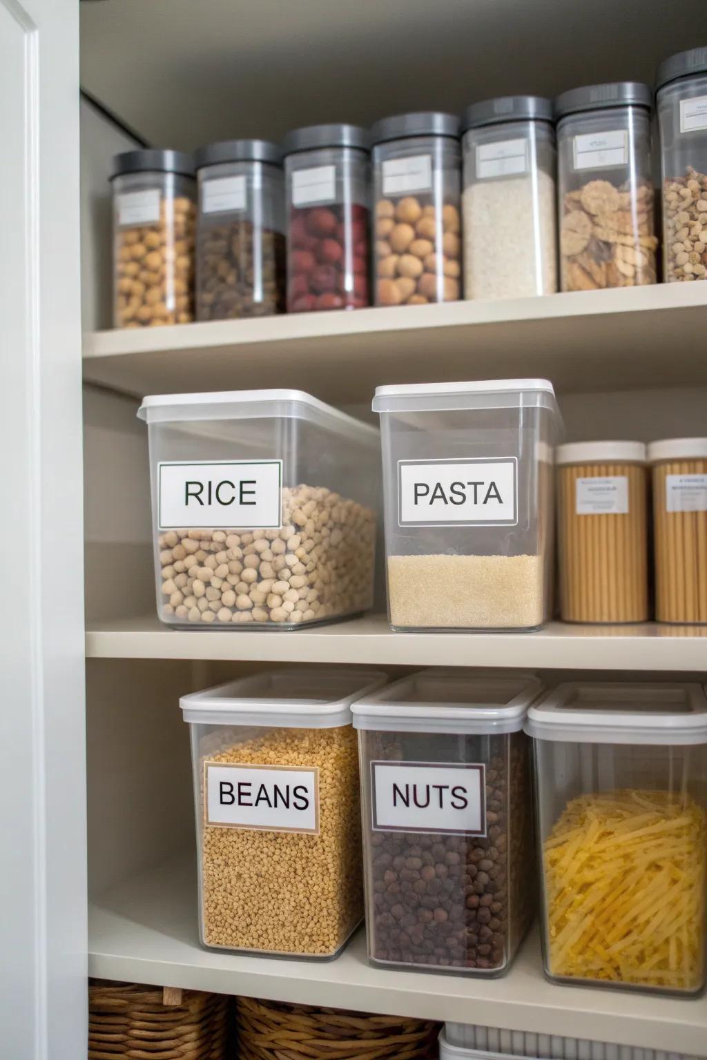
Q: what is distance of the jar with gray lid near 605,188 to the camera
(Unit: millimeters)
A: around 1195mm
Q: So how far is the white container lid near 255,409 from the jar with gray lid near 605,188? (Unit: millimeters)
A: around 342mm
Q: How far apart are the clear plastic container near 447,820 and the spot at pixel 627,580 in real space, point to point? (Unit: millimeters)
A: around 252mm
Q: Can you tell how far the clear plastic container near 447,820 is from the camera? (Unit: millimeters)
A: around 1167mm
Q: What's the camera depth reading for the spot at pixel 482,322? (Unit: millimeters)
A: around 1181mm
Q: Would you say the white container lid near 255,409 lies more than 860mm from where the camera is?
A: yes
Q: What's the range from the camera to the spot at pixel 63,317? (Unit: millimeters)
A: around 1213mm
